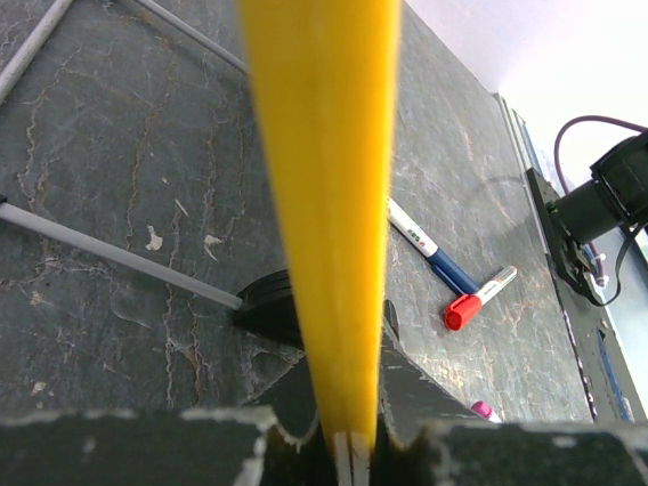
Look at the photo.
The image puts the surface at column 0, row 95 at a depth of 0.175 metres.
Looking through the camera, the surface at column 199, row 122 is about 0.240 metres away.
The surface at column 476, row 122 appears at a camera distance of 0.596 metres.
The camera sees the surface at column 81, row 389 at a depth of 0.142 metres.
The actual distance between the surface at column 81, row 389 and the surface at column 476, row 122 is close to 0.553 metres.
